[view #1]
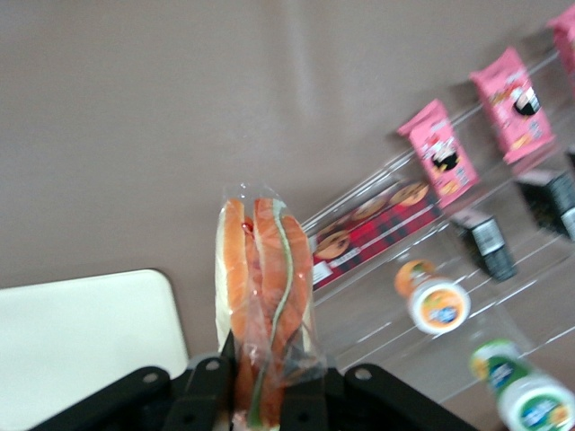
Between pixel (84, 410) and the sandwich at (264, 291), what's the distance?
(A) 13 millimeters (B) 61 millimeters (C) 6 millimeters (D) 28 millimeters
B
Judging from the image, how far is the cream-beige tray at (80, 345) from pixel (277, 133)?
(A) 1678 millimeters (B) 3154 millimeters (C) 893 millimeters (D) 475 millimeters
D
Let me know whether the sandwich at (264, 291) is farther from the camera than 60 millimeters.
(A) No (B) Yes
B
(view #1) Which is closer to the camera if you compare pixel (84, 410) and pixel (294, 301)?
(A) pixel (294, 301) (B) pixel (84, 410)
B
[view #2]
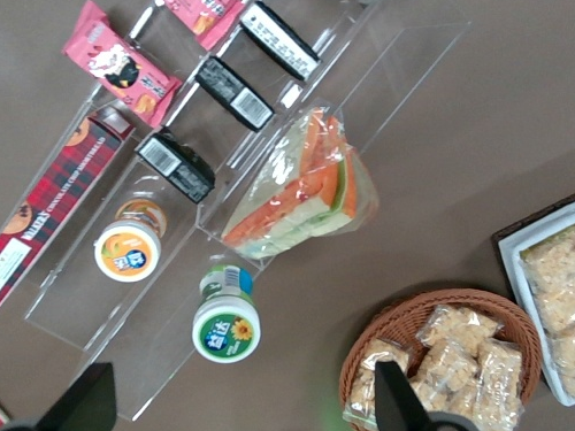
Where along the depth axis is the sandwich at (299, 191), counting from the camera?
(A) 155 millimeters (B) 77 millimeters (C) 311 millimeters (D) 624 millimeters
C
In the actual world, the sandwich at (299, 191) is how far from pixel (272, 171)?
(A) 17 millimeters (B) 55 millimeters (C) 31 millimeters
B
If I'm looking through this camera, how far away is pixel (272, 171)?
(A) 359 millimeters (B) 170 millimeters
A
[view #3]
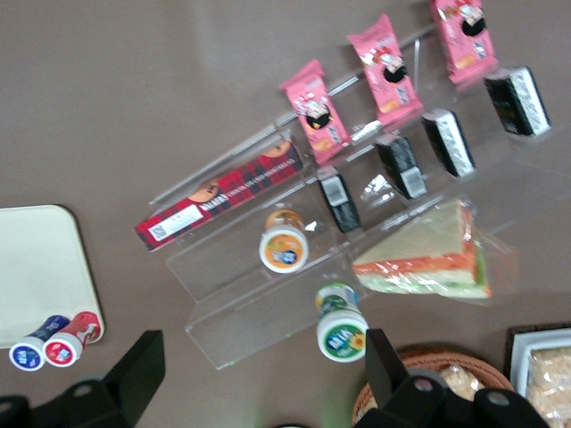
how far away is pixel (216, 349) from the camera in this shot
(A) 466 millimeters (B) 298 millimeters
A
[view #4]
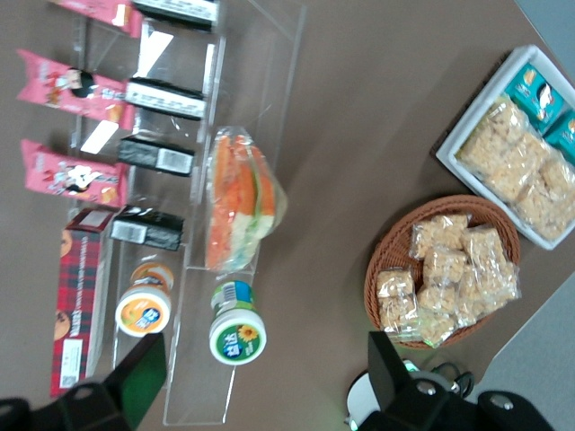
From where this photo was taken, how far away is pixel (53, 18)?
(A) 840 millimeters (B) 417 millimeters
B
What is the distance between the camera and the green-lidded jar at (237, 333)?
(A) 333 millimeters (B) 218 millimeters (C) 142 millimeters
A
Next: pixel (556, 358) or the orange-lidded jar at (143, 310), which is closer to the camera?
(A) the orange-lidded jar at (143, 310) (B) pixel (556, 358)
A
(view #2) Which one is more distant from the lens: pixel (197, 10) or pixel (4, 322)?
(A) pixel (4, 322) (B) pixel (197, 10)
A
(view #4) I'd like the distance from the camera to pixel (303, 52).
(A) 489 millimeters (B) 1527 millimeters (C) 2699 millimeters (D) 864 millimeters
A
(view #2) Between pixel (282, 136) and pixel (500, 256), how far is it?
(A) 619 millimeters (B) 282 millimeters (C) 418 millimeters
C
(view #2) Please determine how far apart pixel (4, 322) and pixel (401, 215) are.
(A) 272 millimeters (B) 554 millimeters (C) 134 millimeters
B
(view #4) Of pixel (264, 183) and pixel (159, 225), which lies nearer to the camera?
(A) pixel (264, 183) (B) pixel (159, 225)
A
